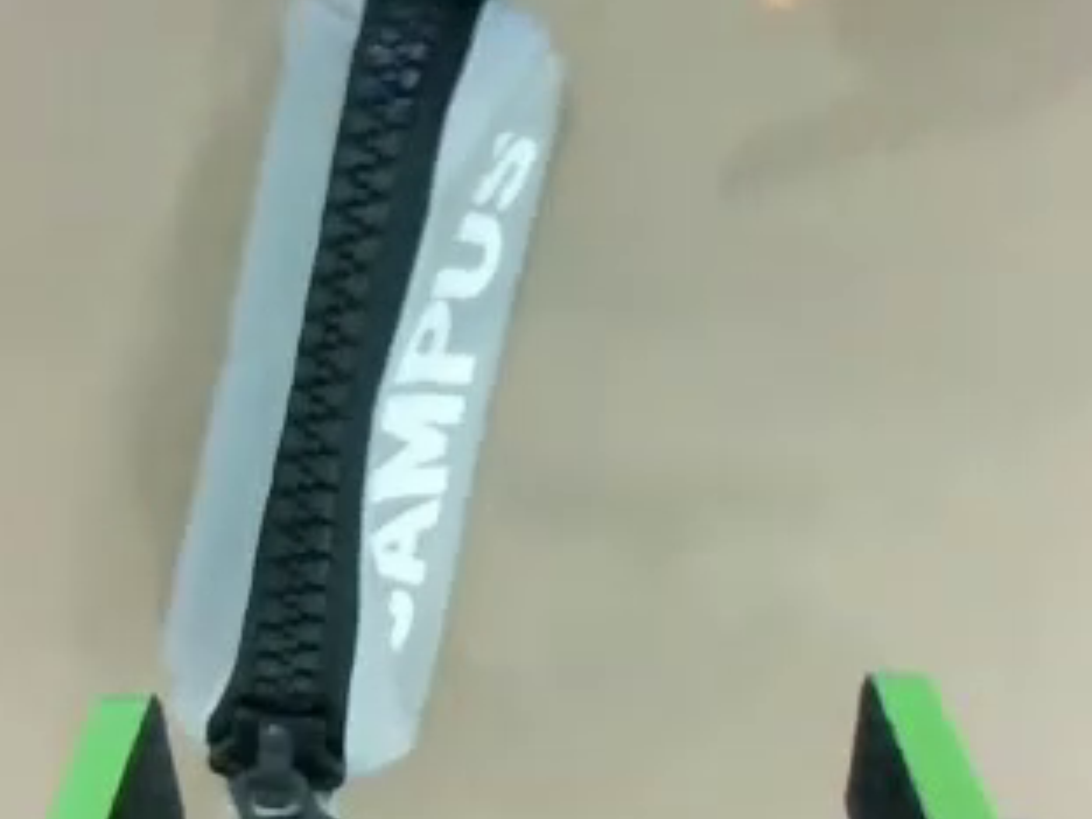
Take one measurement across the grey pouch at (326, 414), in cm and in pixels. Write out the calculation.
Actual size: about 7.7 cm
Opposite edges: (215, 392), (479, 445)
Size in the image = sqrt((479 - 215)^2 + (445 - 392)^2) = 269 px
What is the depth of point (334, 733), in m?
0.295
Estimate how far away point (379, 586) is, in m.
0.333
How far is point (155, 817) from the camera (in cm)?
13.0
